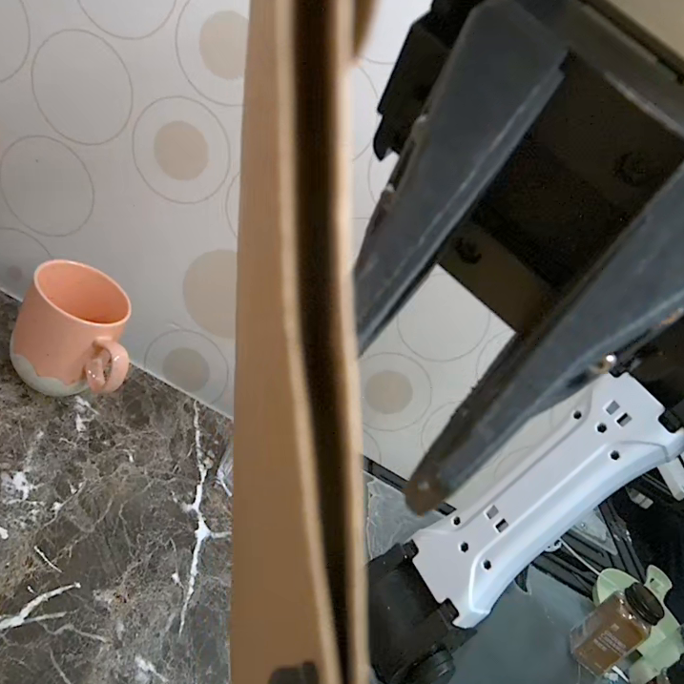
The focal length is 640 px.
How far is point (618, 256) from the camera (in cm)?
11.5
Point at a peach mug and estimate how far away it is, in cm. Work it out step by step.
Location: (71, 332)
Endpoints: (13, 328), (124, 328)
Span in the image = 124 - 13 = 111 px
True span ≈ 10.3 cm
Distance from the camera = focal length · true span / span in the image = 640 · 10.3 / 111 = 59.4 cm
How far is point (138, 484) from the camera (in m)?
0.586
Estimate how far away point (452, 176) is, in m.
0.120
